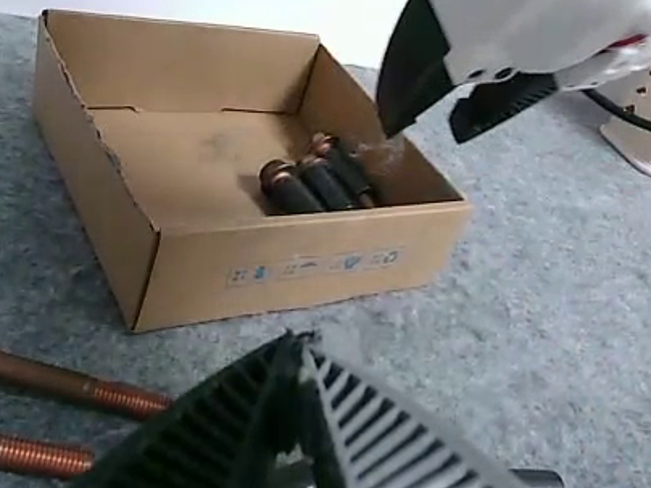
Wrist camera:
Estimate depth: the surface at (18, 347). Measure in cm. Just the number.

25.1

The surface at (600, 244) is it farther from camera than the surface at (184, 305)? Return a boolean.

true

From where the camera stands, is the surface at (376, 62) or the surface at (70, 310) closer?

surface at (70, 310)

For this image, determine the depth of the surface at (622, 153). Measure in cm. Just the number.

57.9

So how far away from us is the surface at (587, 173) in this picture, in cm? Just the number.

52.4

